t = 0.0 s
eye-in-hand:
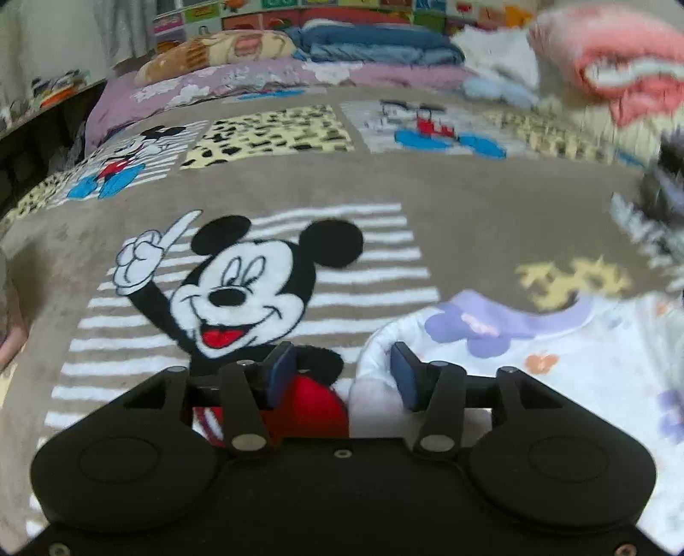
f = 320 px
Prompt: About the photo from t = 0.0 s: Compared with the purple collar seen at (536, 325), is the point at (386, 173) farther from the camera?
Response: Yes.

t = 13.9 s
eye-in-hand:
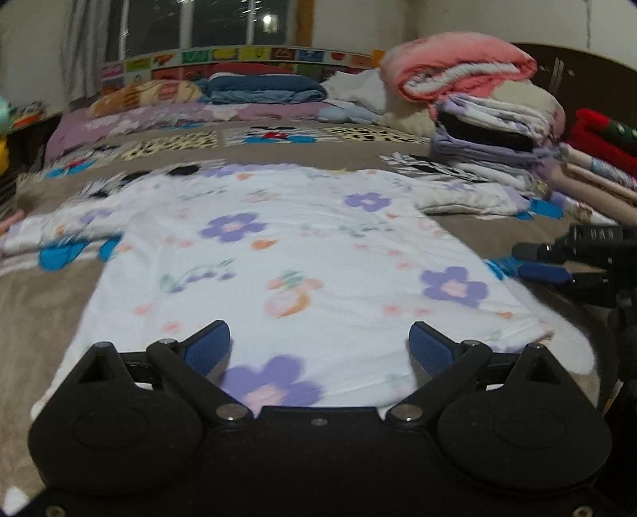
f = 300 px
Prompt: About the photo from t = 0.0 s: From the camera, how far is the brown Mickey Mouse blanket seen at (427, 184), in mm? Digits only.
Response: 344

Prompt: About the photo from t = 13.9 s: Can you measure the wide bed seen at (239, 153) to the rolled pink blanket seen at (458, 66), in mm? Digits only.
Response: 832

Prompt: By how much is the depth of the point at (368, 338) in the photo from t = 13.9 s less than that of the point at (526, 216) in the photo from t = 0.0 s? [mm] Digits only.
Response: 142

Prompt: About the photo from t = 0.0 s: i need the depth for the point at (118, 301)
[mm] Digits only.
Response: 221

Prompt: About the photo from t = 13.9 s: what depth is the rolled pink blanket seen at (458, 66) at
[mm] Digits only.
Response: 802

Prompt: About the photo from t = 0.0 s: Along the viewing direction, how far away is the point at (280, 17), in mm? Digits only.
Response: 1018

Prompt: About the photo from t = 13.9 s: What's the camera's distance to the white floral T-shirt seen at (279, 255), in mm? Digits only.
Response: 217

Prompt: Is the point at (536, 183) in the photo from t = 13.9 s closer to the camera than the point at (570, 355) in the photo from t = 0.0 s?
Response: No.

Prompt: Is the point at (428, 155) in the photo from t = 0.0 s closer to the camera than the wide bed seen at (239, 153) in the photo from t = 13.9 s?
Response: Yes.

